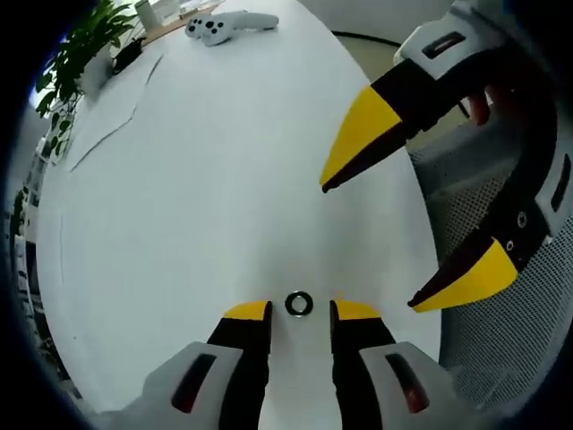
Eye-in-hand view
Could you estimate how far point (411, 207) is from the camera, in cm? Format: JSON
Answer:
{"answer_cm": 14.2}
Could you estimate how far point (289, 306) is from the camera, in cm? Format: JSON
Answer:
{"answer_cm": 12.6}
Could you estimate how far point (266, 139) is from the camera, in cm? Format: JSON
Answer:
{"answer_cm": 15.2}
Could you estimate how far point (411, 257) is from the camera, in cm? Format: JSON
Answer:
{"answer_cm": 13.4}
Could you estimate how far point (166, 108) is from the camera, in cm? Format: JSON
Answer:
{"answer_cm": 16.4}
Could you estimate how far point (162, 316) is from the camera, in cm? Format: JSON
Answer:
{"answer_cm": 12.2}
